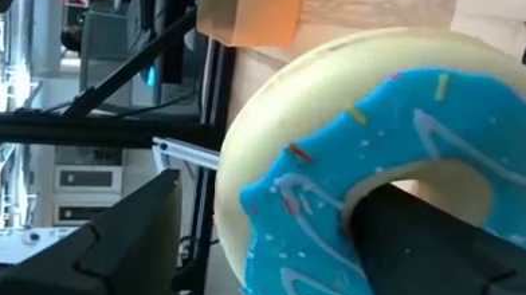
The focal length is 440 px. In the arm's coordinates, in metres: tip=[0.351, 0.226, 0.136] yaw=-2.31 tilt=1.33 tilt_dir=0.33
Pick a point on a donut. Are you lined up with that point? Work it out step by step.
Donut: at (407, 193)
Where the gripper would land if it went straight down: right of the picture
Gap right in the picture ≈ 0.026 m, after correcting for the viewing angle (in raw pixels, the point is left of the landing spot)
Gap up in the picture ≈ -0.001 m
Picture right, in the arm's axes = (cos(yaw), sin(yaw)) = (cos(-2.31), sin(-2.31)) = (-0.674, -0.739)
Picture up, in the arm's axes = (-sin(yaw), cos(yaw)) = (0.739, -0.674)
Move = gap right × picture right + gap up × picture up = 0.026 × (-0.674, -0.739) + (-0.001) × (0.739, -0.674) = (-0.018, -0.019) m
Target = tip + move = (0.351, 0.226) + (-0.018, -0.019) = (0.333, 0.207) m
Length of the move = √((-0.018)² + (-0.019)²) = 0.026 m
Lined up (within 0.02 m)? 0.026 ≥ 0.02, so no
